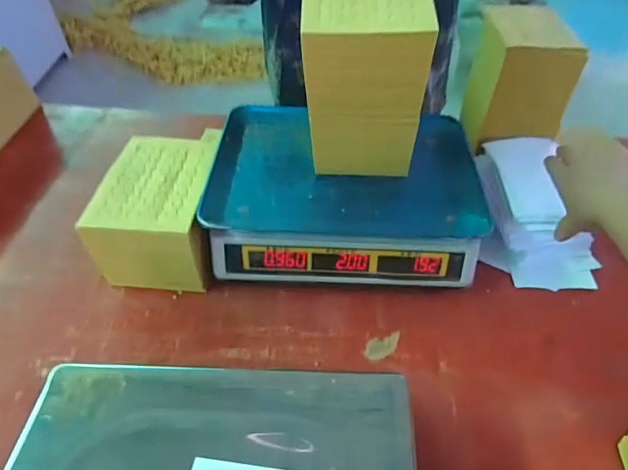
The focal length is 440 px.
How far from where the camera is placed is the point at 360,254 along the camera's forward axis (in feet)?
1.664

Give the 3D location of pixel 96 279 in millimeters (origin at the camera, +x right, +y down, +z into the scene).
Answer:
(-268, 56, 562)

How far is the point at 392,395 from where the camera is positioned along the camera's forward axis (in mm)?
347

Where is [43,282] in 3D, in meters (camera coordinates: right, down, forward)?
(-0.335, 0.059, 0.569)

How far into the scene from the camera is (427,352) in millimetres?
489

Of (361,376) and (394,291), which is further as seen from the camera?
(394,291)

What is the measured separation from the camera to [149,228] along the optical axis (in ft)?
1.556

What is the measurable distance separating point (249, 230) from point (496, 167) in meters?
0.351

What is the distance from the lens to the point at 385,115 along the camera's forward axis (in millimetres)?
456

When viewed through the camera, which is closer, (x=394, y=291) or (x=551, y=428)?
(x=551, y=428)

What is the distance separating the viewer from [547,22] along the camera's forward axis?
591 millimetres

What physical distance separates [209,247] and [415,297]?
0.256 meters

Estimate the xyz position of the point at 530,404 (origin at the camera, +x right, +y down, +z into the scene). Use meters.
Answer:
(0.227, 0.178, 0.440)

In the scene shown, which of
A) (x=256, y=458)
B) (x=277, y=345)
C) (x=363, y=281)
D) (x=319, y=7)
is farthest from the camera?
(x=363, y=281)

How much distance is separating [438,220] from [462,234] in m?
0.034

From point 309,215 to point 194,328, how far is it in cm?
18.7

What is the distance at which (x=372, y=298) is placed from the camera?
1.764ft

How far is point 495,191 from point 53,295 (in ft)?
1.885

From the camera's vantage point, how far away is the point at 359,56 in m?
0.394

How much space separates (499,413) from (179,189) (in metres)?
0.426

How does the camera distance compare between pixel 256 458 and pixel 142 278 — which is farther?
pixel 142 278

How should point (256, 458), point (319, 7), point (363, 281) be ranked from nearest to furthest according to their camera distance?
point (256, 458) → point (319, 7) → point (363, 281)

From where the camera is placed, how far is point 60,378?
0.370 meters
